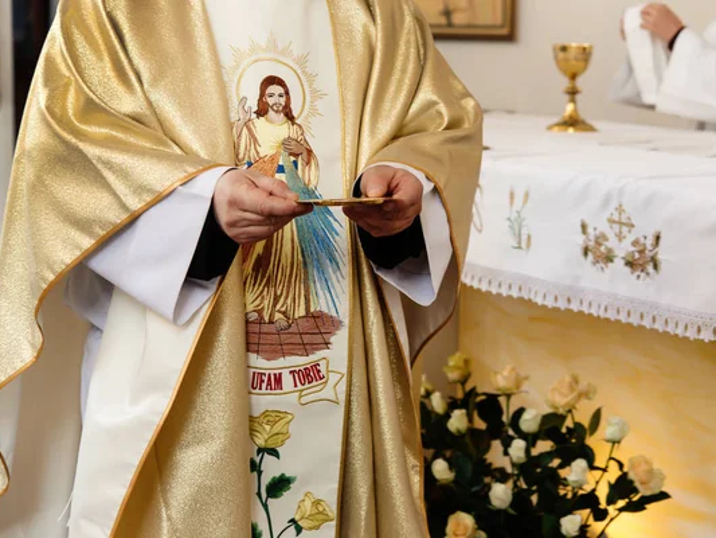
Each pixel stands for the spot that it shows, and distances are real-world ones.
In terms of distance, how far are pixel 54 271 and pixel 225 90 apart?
14.4 inches

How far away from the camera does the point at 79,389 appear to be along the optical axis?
186cm

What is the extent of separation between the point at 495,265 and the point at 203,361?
3.76ft

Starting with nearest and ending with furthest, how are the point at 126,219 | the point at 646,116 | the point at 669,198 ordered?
1. the point at 126,219
2. the point at 669,198
3. the point at 646,116

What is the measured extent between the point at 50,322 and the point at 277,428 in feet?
1.47

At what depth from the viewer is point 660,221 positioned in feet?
7.18

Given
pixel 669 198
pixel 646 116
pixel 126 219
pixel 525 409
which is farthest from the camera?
pixel 646 116

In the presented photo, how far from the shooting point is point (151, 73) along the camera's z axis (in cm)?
159

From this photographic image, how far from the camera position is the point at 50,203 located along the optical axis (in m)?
1.53

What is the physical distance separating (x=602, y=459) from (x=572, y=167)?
76 cm

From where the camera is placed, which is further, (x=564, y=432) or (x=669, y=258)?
(x=564, y=432)

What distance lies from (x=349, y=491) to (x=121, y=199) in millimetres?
591

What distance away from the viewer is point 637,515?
2.59m

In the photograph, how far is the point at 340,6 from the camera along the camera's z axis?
5.76 ft

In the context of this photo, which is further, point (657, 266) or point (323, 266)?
point (657, 266)

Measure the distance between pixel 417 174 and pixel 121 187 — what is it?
0.42 meters

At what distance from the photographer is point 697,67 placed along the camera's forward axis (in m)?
3.12

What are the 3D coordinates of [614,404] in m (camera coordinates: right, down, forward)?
(0.63, 0.33, 2.64)

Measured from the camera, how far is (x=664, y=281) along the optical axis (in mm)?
2170

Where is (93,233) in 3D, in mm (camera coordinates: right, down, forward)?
(-368, -49, 1505)

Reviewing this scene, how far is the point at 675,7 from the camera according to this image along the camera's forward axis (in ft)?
14.1

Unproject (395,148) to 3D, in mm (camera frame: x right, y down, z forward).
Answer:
(57, -181, 1629)

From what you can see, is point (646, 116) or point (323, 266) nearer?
point (323, 266)
